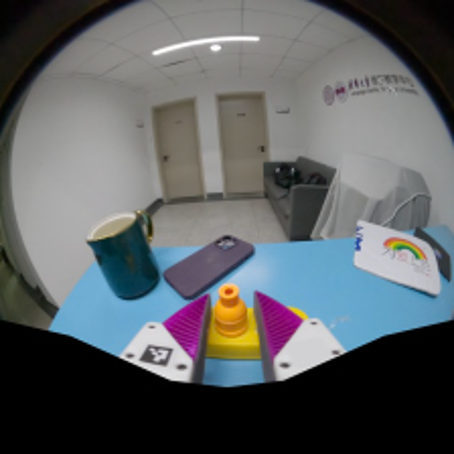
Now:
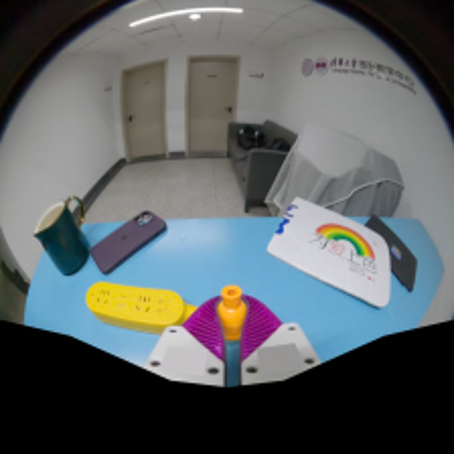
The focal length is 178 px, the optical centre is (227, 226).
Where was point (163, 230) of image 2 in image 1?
[251, 253]
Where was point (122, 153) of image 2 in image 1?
[159, 193]
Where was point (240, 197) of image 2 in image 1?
[282, 236]
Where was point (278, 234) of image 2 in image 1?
[357, 250]
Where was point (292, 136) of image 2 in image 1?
[327, 170]
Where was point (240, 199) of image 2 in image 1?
[282, 238]
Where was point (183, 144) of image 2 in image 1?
[221, 186]
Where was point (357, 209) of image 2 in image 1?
[401, 226]
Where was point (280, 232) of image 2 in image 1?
[358, 248]
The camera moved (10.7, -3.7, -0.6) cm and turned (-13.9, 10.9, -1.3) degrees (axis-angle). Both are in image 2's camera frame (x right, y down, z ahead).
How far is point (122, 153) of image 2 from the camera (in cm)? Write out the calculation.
In image 1: (159, 193)
Lens distortion: too large to triangulate
Depth ~ 286.7 cm
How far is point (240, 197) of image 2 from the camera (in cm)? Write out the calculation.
In image 1: (282, 236)
Lens distortion: small
With the camera's turn undone = (282, 236) rotated by (13.9, -10.9, 1.3) degrees = (247, 194)
Parallax in x = 247 - 240 = 7 px, too small to triangulate
Depth ~ 210.2 cm
